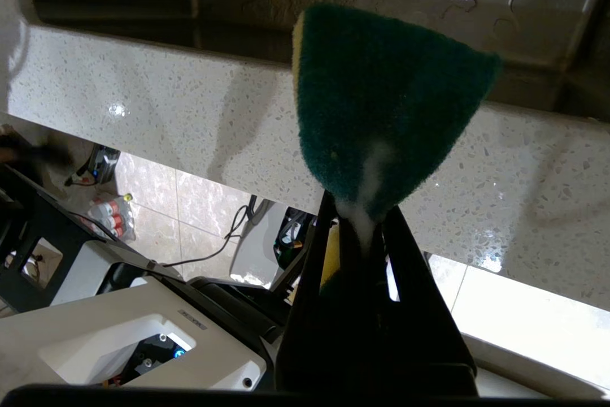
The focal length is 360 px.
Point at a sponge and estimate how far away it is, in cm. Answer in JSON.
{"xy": [392, 82], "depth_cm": 9.1}
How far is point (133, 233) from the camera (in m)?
1.820
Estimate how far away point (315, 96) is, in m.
0.092
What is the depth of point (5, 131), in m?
1.950
